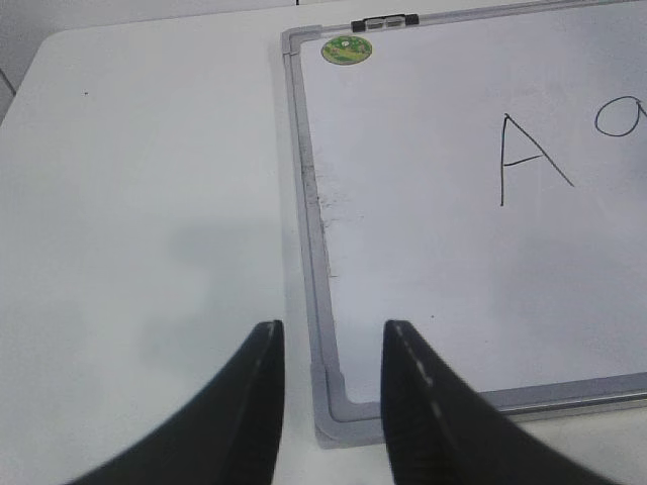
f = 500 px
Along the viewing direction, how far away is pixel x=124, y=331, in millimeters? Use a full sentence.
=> Relative to the camera, pixel x=124, y=331 sits at a depth of 340 millimetres.
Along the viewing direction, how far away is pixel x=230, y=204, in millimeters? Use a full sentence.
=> Relative to the camera, pixel x=230, y=204 sits at a depth of 407 millimetres.
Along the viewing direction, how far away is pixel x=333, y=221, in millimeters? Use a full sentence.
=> Relative to the camera, pixel x=333, y=221 sits at a depth of 386 millimetres.
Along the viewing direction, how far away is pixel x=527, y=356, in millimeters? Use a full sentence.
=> Relative to the camera, pixel x=527, y=356 sits at a depth of 308 millimetres.
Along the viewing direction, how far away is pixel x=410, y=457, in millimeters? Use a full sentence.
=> Relative to the camera, pixel x=410, y=457 sits at a depth of 90 millimetres.
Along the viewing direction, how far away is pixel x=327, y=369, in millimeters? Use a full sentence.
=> Relative to the camera, pixel x=327, y=369 sits at a depth of 310 millimetres.
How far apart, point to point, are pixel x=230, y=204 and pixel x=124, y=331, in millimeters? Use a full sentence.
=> The real-world distance between pixel x=230, y=204 and pixel x=124, y=331 is approximately 126 millimetres.
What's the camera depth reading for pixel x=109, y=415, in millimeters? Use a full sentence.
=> The distance between the lens and pixel x=109, y=415 is 305 millimetres.
